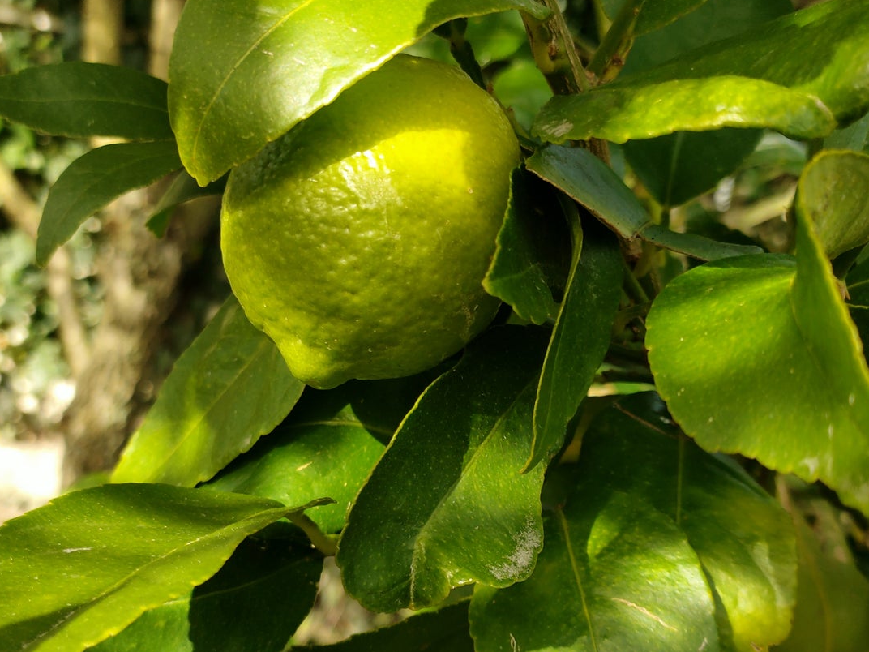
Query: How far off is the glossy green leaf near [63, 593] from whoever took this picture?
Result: Roughly 9.1 in.
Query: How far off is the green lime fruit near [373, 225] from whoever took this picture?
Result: Roughly 10.3 in.
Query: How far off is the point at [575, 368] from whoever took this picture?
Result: Roughly 9.7 in.
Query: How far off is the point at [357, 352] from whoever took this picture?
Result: Roughly 10.8 in.
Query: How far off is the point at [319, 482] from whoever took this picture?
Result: Roughly 12.1 in.
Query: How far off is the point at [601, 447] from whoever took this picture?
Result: Roughly 13.0 in.
